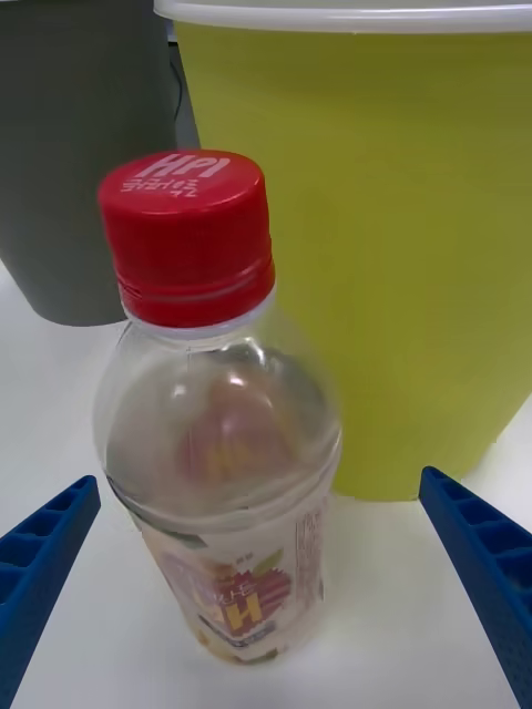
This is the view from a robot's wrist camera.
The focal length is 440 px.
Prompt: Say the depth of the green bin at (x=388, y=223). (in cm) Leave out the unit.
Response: 13

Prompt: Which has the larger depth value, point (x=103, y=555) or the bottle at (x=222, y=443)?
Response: point (x=103, y=555)

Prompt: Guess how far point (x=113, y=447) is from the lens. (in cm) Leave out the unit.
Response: 10

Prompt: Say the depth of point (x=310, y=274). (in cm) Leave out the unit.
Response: 15

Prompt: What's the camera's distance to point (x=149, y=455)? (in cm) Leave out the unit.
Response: 10

